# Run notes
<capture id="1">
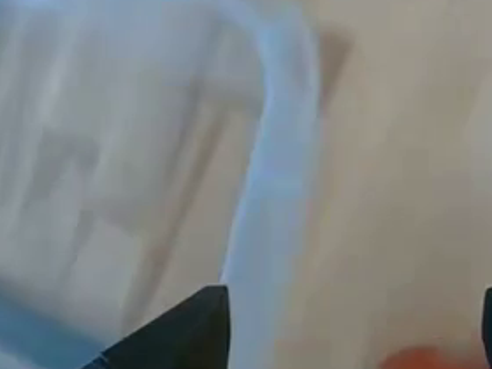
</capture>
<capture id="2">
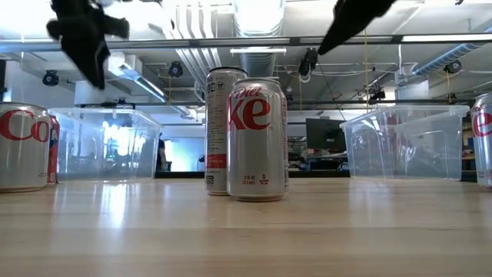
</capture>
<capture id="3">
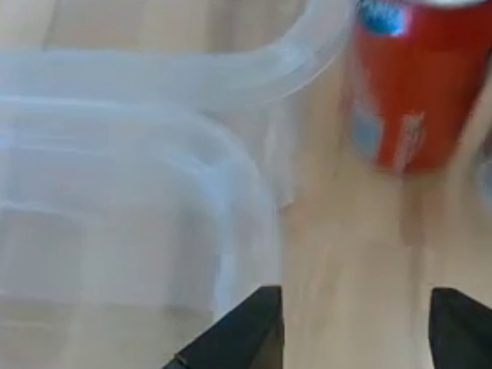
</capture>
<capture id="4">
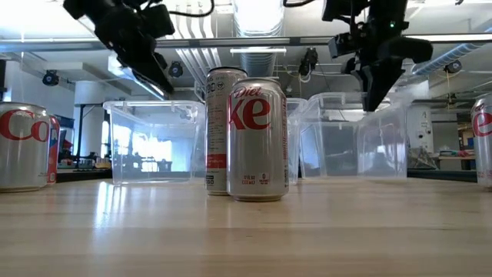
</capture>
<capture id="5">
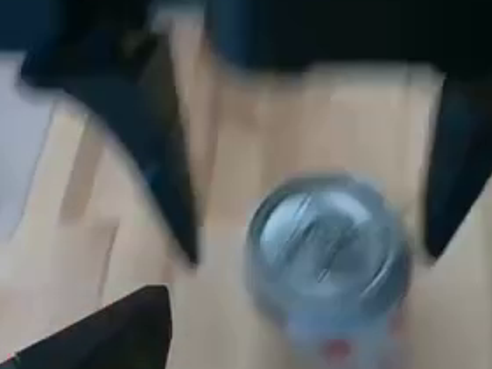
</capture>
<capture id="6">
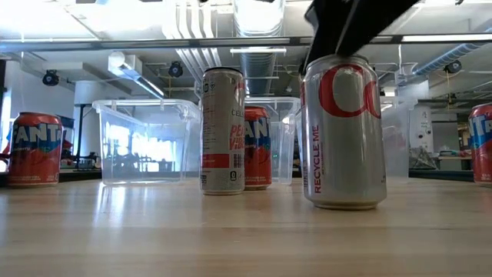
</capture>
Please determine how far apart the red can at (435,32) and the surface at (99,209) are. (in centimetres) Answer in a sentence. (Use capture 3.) I'd say 19.0 cm.
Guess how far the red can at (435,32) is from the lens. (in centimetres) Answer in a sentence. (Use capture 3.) I'd say 18.7 cm.
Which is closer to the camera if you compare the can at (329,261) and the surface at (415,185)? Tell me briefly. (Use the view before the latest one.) Going with the can at (329,261).
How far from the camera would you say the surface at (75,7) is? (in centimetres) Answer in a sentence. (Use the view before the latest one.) Its depth is about 12.6 cm.
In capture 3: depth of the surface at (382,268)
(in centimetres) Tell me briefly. Around 26.9 cm.
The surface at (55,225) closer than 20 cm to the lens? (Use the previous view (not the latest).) No.
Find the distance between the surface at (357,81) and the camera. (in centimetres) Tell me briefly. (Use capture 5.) 39.2 cm or so.
